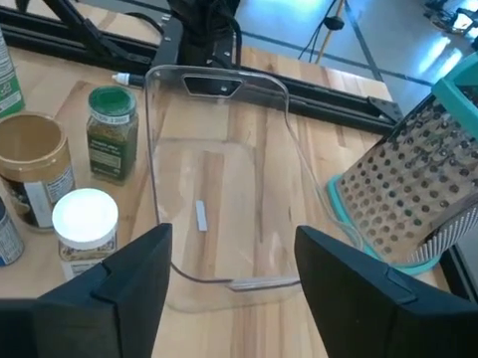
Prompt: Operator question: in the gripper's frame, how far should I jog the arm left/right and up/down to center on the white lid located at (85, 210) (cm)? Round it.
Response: Left 10 cm and down 5 cm

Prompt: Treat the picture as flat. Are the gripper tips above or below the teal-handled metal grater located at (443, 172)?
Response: Below

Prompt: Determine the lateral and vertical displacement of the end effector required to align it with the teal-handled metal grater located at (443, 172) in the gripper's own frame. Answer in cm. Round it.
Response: Right 21 cm and down 5 cm

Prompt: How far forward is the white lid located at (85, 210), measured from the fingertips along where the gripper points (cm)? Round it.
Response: Approximately 11 cm

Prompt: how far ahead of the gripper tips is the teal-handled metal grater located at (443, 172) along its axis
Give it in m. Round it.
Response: Approximately 0.20 m

